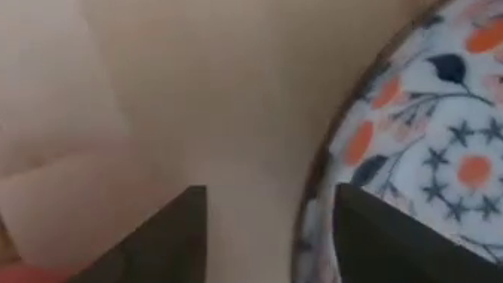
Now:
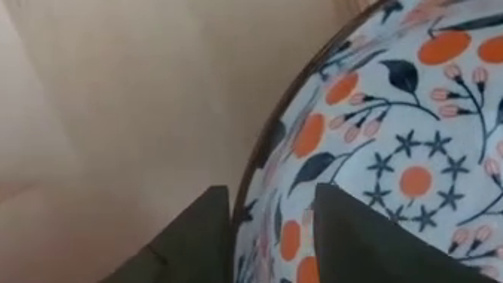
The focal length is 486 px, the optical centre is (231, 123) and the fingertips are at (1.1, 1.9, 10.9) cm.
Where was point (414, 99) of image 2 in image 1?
[464, 88]
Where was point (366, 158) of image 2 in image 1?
[420, 154]
